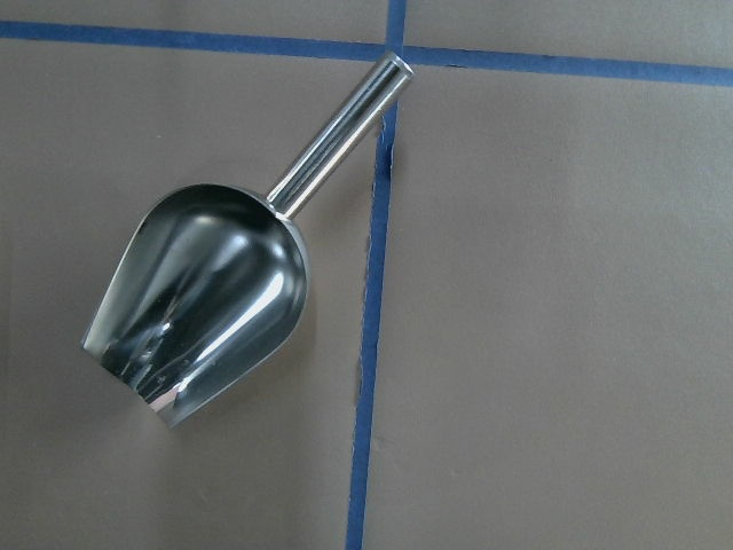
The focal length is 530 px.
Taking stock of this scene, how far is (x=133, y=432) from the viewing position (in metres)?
0.322

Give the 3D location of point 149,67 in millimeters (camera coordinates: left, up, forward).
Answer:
(128, 121, 309)

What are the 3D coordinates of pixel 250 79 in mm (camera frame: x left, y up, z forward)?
(68, 113, 308)

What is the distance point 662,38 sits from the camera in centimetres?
30.1

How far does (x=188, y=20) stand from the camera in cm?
30.7

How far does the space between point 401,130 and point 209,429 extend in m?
0.212

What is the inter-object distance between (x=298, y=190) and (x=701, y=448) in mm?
279

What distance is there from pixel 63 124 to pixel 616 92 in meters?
0.323

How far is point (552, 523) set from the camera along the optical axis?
31.8 cm

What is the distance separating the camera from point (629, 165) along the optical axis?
0.306m

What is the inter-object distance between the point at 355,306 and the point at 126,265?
0.128 m

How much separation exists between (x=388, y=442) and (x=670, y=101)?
0.845 ft

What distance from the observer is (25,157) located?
1.030ft

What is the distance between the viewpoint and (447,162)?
0.308 m

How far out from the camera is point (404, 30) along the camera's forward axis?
12.01 inches

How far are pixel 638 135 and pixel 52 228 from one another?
0.349m

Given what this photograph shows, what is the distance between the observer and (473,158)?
30.7 centimetres

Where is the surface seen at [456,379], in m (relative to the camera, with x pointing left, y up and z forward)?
(-0.053, -0.063, 0.315)
